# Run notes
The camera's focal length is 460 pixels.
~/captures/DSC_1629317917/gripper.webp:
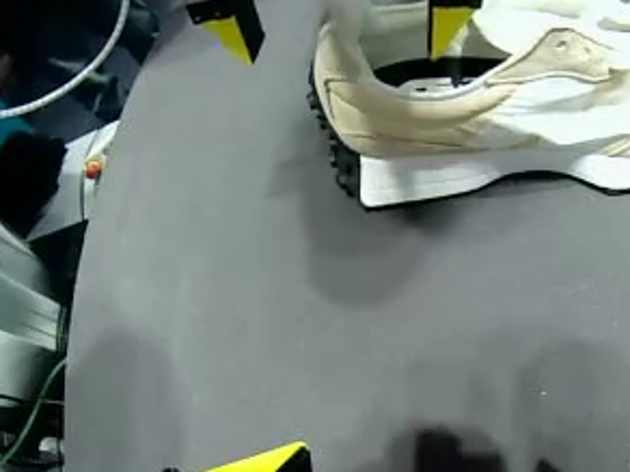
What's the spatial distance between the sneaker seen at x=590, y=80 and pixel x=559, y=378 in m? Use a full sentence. A straight line from the sneaker seen at x=590, y=80 to pixel x=559, y=378 would be 0.155 m long.
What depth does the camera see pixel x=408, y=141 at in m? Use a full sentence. The estimated depth of pixel x=408, y=141 from the camera is 0.229 m.
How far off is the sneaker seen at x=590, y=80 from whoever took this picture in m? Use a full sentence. The sneaker seen at x=590, y=80 has a depth from the camera of 0.183 m.
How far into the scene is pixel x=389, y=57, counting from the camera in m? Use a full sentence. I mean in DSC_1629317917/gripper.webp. The camera's distance to pixel x=389, y=57 comes out to 0.253 m.
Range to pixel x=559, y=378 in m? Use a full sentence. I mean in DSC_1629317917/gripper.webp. From the look of it, pixel x=559, y=378 is 0.202 m from the camera.
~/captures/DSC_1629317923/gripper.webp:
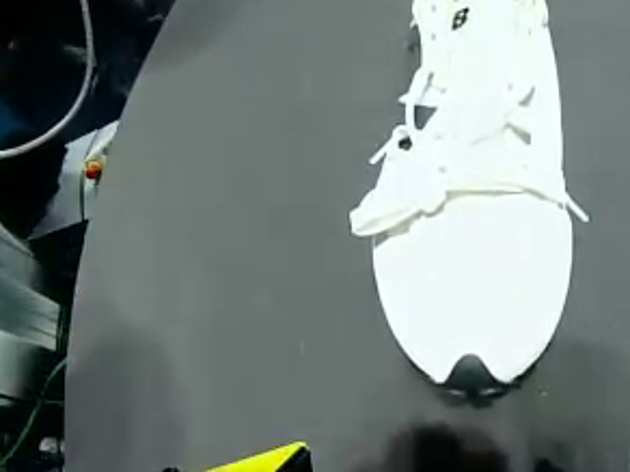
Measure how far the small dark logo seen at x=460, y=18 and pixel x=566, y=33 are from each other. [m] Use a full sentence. distance from the small dark logo seen at x=460, y=18 to pixel x=566, y=33 is roughly 0.151 m
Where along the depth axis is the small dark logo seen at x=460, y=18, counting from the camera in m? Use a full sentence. Along the camera's viewing axis, the small dark logo seen at x=460, y=18 is 0.220 m out.
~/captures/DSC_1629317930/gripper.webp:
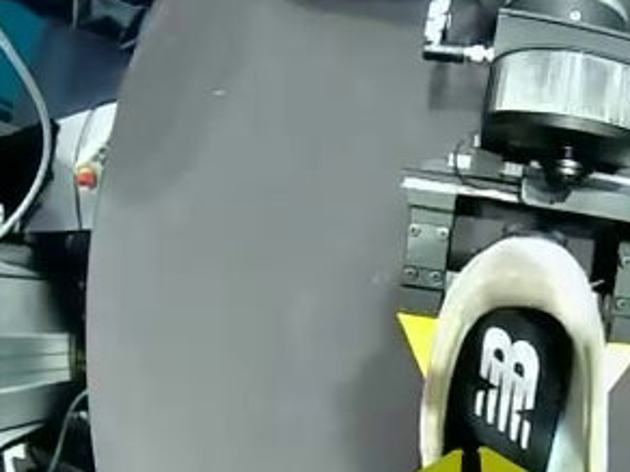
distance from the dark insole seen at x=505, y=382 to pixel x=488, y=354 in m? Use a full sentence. The distance of the dark insole seen at x=505, y=382 from pixel x=488, y=354 is about 0.017 m.
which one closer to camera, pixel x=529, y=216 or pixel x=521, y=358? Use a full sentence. Out of pixel x=529, y=216 and pixel x=521, y=358, closest to the camera is pixel x=521, y=358.
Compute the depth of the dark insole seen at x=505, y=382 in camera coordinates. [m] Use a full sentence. From the look of it, the dark insole seen at x=505, y=382 is 0.196 m from the camera.
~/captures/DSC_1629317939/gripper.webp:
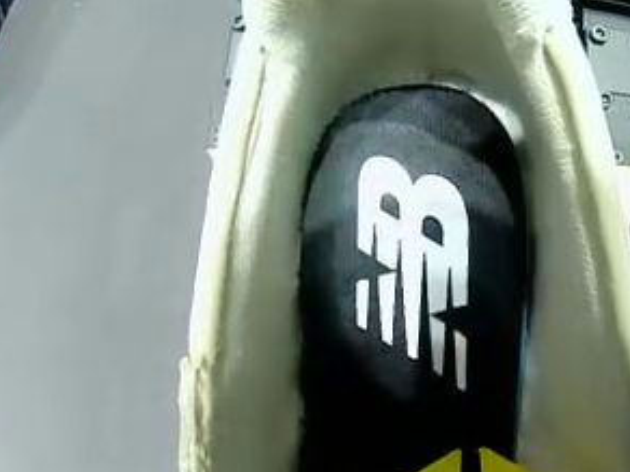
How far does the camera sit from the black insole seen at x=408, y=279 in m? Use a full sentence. The black insole seen at x=408, y=279 sits 0.111 m from the camera.
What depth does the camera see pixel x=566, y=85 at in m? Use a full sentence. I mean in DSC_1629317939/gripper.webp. The distance from the camera to pixel x=566, y=85 is 0.058 m.
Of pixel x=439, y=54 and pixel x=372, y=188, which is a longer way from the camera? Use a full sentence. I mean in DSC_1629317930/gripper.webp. Ranking pixel x=439, y=54 and pixel x=372, y=188 by depth, the farther comes out as pixel x=372, y=188.
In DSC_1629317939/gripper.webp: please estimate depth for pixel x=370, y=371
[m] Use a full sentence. The range from the camera to pixel x=370, y=371 is 0.112 m.
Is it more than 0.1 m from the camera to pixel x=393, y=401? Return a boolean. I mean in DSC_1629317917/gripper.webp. true
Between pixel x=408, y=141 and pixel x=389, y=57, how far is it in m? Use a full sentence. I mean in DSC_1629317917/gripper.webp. The estimated distance from pixel x=408, y=141 to pixel x=389, y=57 is 0.062 m.
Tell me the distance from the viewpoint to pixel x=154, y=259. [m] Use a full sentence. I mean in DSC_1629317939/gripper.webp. Pixel x=154, y=259 lies at roughly 0.187 m from the camera.
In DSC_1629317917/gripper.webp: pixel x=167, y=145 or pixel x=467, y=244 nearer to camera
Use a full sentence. Of the two, pixel x=167, y=145 and pixel x=467, y=244, the one nearest the camera is pixel x=467, y=244.
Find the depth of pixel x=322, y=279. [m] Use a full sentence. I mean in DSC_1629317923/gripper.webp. Measured from the camera, pixel x=322, y=279 is 0.278 m away.
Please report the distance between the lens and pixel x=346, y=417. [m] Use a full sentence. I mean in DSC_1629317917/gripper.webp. Looking through the camera, pixel x=346, y=417 is about 0.237 m away.
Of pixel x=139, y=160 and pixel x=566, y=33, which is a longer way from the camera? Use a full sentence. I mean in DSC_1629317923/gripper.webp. Checking pixel x=139, y=160 against pixel x=566, y=33, the farther from the camera turns out to be pixel x=139, y=160.
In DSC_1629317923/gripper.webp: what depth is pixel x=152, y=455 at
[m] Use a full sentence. Pixel x=152, y=455 appears at a camera distance of 0.273 m.
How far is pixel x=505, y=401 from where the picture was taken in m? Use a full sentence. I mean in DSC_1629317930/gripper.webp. Pixel x=505, y=401 lies at roughly 0.195 m from the camera.
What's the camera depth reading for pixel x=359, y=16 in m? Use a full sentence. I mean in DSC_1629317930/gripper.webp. Pixel x=359, y=16 sits 0.308 m from the camera.
